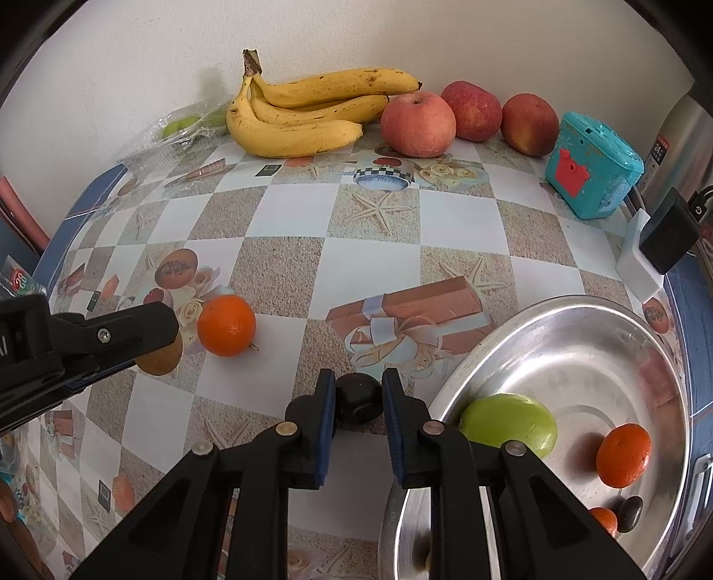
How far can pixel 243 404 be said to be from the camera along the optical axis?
0.142 m

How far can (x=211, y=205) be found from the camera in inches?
8.76

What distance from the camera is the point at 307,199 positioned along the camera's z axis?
0.681 feet

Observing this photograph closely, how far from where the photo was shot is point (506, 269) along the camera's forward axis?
164 millimetres

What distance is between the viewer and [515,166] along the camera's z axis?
8.70 inches

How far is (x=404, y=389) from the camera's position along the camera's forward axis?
139 mm

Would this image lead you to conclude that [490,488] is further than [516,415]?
No

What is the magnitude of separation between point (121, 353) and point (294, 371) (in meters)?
0.096

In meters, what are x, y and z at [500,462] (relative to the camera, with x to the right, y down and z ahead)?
(0.044, 0.047, 0.064)

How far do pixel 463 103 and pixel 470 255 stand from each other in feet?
0.592

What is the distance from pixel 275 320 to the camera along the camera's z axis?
16.4cm

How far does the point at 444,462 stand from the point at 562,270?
0.176m

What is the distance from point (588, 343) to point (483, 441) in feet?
0.332

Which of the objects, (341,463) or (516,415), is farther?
(341,463)

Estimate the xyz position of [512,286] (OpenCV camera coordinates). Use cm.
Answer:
(10.3, -1.3, 15.8)

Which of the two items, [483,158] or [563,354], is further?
[483,158]

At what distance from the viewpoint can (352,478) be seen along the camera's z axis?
0.120m

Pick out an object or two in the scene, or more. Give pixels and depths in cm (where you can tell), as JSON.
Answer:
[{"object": "green fruit", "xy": [508, 424], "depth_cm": 9.5}, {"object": "teal box", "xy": [593, 165]}, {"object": "orange", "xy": [226, 325], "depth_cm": 13.6}, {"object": "small dark round fruit", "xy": [359, 399], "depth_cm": 12.0}, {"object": "metal bowl", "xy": [557, 312], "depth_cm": 11.6}]
